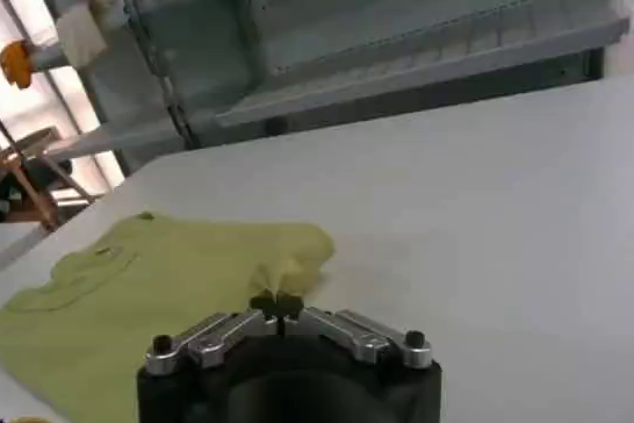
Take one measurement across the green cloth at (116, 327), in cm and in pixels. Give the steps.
True size ≈ 20.3 cm
Edges: (33, 393), (248, 224)
Apparent size = √((248 - 33)² + (393 - 224)²) = 273 px
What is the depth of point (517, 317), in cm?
18.4
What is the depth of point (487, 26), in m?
0.900
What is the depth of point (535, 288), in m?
0.193
